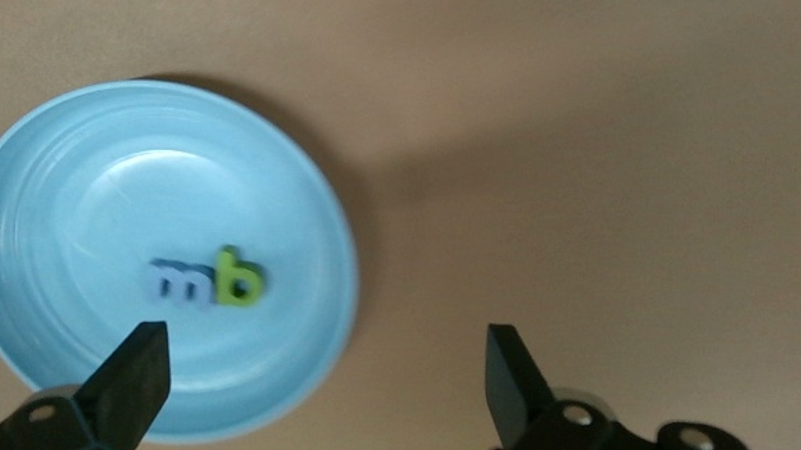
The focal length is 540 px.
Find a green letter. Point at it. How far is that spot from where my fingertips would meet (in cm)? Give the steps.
Where the fingertips would meet: at (327, 353), depth ≈ 16.4 cm
Green letter: at (238, 282), depth ≈ 29.4 cm
Ahead = object depth - fingertip depth = 29.4 - 16.4 = 13.0 cm
Right of the fingertips ≈ -5.7 cm
Down from the fingertips ≈ 1.0 cm
Straight-line distance = √(ahead² + right² + down²) = √(13.0² + (-5.7)² + 1.0²) = 14.2 cm
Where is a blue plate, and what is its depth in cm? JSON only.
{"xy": [136, 200], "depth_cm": 28.5}
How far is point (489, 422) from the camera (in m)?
0.320
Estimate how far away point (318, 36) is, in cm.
26.6
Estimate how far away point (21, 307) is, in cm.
29.2
